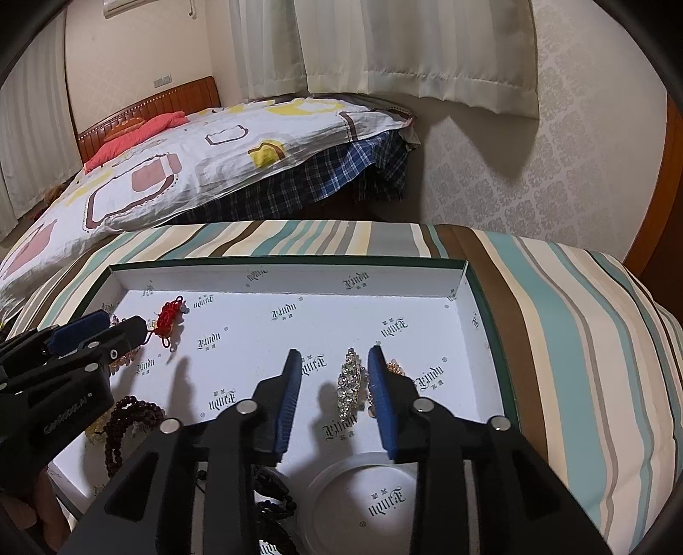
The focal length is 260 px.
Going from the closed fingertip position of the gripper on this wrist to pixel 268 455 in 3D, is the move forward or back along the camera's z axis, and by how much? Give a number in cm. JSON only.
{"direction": "back", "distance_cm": 7.1}

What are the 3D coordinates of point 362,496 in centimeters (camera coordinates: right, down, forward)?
(1.4, 10.0, 9.9)

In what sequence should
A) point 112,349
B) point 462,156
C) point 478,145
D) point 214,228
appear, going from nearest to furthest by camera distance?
point 112,349
point 214,228
point 478,145
point 462,156

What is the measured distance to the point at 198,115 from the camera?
63.40 inches

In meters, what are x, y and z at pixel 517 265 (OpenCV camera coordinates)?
(0.189, -0.028, 0.219)

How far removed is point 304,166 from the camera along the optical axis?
59.3 cm

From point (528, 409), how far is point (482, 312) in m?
0.070

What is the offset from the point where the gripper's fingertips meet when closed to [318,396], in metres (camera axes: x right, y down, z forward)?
(-0.009, 0.022, 0.012)

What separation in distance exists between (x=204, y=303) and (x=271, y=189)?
47.5 cm

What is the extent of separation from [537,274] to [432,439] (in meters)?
0.241

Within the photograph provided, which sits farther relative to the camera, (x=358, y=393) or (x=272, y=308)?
(x=272, y=308)

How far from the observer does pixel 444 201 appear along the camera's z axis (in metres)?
0.754

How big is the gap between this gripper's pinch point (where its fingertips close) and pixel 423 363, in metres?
0.058

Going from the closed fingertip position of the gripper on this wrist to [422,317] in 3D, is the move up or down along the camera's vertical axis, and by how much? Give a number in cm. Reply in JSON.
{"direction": "up", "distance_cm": 1.9}

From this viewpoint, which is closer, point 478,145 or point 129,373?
point 129,373

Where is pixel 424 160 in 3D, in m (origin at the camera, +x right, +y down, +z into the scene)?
(0.294, -0.424, 0.723)

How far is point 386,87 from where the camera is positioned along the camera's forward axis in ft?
1.783

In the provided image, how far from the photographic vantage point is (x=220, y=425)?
2.54 inches

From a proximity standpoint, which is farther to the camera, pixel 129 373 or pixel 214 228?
pixel 214 228

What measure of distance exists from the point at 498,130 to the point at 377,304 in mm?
635

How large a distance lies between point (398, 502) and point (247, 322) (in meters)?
0.151

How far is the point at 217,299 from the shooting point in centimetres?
19.9

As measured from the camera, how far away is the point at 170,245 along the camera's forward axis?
0.298m

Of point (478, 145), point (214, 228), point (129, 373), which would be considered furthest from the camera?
point (478, 145)

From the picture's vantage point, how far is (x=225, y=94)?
1.704 metres

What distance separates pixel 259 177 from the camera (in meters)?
0.526

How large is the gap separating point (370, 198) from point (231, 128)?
55.1 cm
